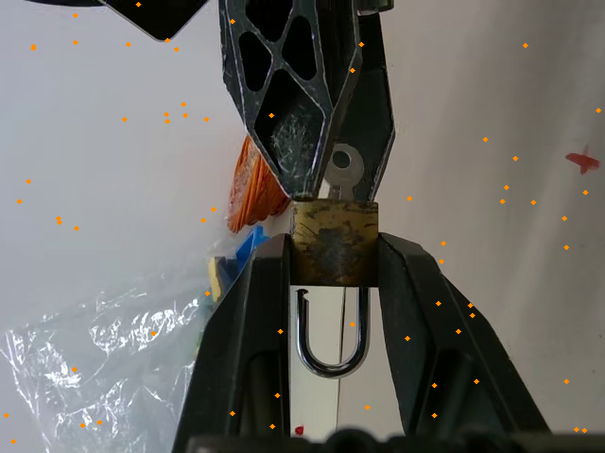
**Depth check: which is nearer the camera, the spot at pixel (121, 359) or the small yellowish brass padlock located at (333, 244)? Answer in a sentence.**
Weighing the spot at pixel (121, 359) against the small yellowish brass padlock located at (333, 244) for camera distance, the nearer is the small yellowish brass padlock located at (333, 244).

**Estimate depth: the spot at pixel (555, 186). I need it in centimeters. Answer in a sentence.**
From where the picture was taken, the spot at pixel (555, 186) is about 16.5 cm away.

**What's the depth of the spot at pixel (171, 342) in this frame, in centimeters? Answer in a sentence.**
The camera is separated from the spot at pixel (171, 342) by 50.7 cm.

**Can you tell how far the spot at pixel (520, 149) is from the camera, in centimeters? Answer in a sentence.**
The spot at pixel (520, 149) is at a depth of 18.9 cm.

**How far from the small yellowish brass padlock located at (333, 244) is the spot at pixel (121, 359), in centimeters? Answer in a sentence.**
The 3D distance between the spot at pixel (121, 359) and the small yellowish brass padlock located at (333, 244) comes to 51.5 cm.

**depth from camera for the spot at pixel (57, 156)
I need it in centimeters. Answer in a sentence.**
The depth of the spot at pixel (57, 156) is 62.9 cm.

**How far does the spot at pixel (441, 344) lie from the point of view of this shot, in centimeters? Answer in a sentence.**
Relative to the camera, the spot at pixel (441, 344) sits at a depth of 6.2 cm.

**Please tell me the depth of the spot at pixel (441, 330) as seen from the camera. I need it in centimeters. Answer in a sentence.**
The picture puts the spot at pixel (441, 330) at a depth of 6.4 cm.

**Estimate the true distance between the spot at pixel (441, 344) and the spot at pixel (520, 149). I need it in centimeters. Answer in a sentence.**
In the real scene, the spot at pixel (441, 344) and the spot at pixel (520, 149) are separated by 16.6 cm, point to point.

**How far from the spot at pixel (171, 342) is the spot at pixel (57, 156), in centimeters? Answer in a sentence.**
The segment joining the spot at pixel (57, 156) and the spot at pixel (171, 342) has a length of 38.7 cm.

